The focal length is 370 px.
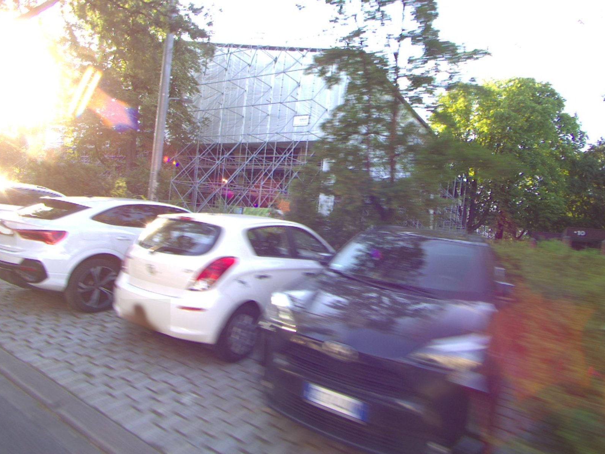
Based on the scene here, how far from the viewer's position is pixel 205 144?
32.4 metres

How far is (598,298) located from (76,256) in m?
6.29

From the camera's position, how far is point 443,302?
2714 mm

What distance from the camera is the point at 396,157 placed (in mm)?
7442

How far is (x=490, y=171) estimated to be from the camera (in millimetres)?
5971

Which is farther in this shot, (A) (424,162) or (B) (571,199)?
(B) (571,199)

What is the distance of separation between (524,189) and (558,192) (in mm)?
4161

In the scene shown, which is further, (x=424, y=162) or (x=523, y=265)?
(x=424, y=162)

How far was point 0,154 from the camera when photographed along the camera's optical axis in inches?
1609

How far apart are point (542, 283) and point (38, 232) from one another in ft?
21.1

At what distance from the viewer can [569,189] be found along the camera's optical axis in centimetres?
4053

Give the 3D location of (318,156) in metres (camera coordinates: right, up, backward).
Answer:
(0.34, 1.38, -7.65)

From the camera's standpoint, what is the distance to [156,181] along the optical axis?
1330 centimetres

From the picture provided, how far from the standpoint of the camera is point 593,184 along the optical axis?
40602mm

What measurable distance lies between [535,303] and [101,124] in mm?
26884

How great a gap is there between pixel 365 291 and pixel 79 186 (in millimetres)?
14216

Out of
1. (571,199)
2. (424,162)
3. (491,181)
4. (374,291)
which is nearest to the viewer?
(374,291)

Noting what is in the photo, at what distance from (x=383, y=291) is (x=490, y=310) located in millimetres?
792

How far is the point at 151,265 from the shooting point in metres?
3.89

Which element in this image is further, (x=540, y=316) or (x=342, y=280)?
(x=540, y=316)

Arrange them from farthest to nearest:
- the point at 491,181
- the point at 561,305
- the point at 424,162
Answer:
the point at 491,181 → the point at 424,162 → the point at 561,305

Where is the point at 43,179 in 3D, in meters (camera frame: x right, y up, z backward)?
(-9.27, 1.63, -13.63)

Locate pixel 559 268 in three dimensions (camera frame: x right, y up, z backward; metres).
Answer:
(4.18, -0.65, -5.97)
